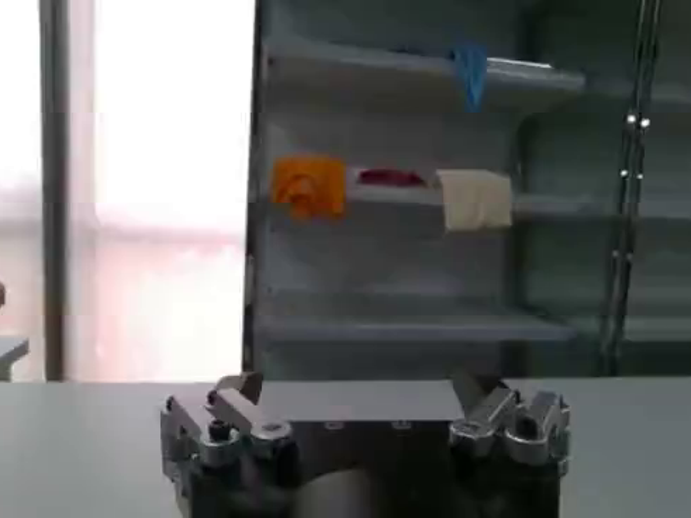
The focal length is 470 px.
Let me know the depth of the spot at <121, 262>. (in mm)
1655 millimetres
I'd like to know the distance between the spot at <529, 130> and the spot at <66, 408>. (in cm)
160 centimetres
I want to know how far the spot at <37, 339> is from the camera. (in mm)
1643 millimetres
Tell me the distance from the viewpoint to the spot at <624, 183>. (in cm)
121 centimetres
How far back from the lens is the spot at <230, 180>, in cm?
166 centimetres
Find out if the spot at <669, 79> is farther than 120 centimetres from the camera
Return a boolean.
True
